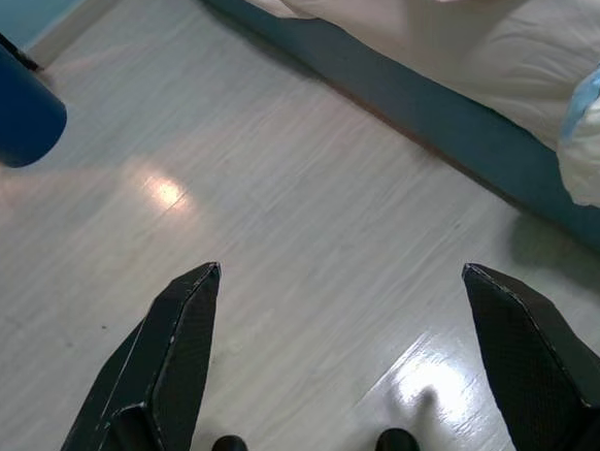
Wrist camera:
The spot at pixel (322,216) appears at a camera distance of eighty-two centimetres.
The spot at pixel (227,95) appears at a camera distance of one hundred one centimetres.
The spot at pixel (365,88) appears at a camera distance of seventy-eight centimetres.
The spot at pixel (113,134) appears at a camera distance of one hundred seven centimetres.
